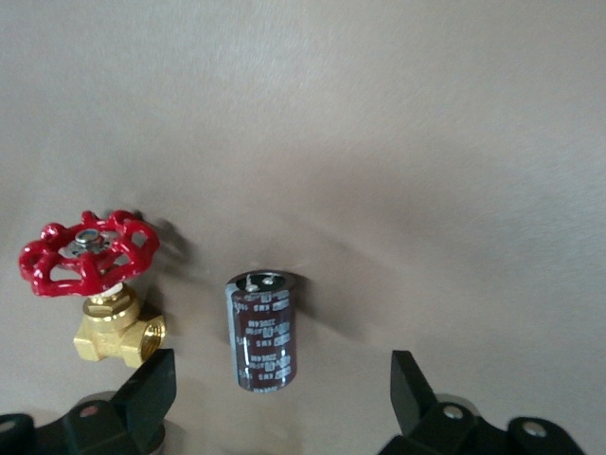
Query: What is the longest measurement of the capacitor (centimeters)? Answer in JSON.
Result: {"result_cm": 5.2}
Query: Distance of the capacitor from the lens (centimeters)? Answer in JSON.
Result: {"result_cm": 15.1}
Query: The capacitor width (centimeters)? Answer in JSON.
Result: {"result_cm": 2.8}
